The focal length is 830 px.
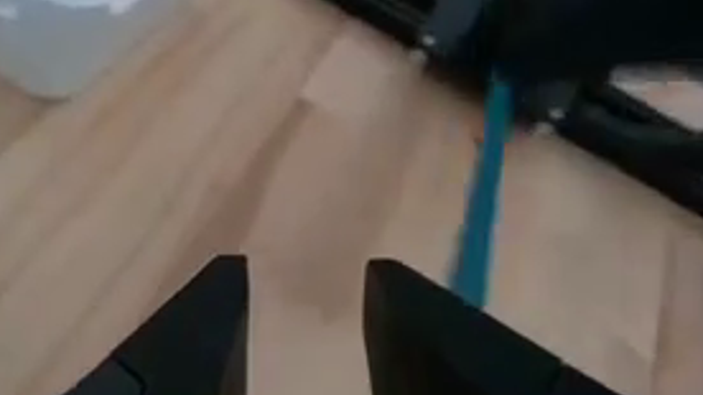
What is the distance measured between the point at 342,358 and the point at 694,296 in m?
0.28

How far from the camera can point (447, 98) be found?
2.058 feet

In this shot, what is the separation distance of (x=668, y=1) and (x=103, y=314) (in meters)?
0.31

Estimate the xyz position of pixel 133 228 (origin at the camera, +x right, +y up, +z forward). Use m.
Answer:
(-0.119, -0.017, 0.439)

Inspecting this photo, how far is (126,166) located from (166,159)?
0.03 meters

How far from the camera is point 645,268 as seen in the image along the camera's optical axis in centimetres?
59.4

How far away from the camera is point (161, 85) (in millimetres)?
513

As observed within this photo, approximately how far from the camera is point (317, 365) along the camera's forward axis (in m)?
0.43

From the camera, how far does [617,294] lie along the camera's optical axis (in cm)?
56.5

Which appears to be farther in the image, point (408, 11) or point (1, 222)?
point (408, 11)

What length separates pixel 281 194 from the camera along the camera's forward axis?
49.8 centimetres

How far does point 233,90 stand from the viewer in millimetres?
537

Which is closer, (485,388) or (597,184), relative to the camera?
(485,388)

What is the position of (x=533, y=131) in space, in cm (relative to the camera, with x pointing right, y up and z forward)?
(13.4, 5.1, 64.2)

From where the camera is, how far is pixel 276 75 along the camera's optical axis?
56.3cm

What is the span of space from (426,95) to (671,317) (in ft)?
0.72

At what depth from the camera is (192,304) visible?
87mm

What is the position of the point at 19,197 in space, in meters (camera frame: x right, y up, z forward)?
(-0.176, 0.000, 0.419)

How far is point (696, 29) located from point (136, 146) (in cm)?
35.8

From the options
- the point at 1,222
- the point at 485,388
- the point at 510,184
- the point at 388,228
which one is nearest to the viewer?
the point at 485,388

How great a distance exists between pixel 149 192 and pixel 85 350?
10.6 centimetres

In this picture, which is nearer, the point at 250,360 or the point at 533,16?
the point at 533,16

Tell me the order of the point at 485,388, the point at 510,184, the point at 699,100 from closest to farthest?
the point at 485,388
the point at 510,184
the point at 699,100
